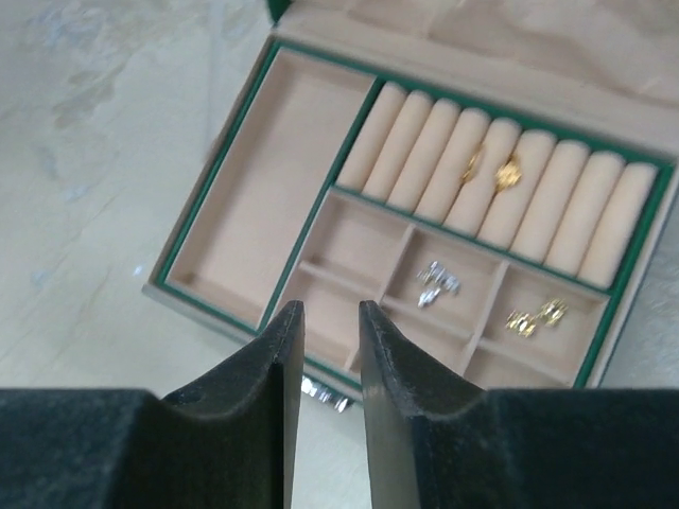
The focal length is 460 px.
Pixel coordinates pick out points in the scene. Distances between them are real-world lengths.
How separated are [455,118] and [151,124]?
228 mm

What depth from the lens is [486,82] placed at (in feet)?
0.77

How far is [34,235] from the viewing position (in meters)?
0.35

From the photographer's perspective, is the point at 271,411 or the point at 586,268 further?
the point at 586,268

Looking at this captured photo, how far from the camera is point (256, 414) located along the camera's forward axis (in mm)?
67

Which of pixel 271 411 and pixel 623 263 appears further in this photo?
pixel 623 263

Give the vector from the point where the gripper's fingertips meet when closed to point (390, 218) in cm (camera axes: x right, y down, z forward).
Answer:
(2.9, -3.6, 8.7)

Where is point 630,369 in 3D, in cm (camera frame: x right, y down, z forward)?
(15.9, 6.3, 24.9)

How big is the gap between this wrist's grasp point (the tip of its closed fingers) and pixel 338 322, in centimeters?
9.7

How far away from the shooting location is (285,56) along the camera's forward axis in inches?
10.44

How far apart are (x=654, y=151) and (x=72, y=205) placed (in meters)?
0.37

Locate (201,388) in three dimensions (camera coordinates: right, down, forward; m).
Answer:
(-0.023, 0.023, 0.077)

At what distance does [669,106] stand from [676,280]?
0.10 meters

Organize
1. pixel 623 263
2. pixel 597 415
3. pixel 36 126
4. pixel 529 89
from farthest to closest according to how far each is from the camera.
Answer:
pixel 36 126 > pixel 529 89 > pixel 623 263 > pixel 597 415

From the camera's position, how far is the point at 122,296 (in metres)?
0.32

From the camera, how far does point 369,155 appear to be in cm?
24.4

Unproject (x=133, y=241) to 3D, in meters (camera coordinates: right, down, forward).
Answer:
(-0.148, -0.009, 0.328)

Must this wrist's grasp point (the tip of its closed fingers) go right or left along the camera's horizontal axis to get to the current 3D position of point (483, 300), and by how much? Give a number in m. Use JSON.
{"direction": "right", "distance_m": 0.073}

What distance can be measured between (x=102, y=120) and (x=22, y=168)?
78mm

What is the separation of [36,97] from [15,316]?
0.18m

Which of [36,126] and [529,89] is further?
[36,126]

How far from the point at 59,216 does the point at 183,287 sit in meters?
0.17

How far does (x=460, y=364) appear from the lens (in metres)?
0.22

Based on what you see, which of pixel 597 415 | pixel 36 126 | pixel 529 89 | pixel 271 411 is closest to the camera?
pixel 597 415

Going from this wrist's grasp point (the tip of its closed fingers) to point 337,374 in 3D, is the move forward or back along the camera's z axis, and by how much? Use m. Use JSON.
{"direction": "forward", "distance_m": 0.075}

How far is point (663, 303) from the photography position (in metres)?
0.25

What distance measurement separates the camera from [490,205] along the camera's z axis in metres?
0.23
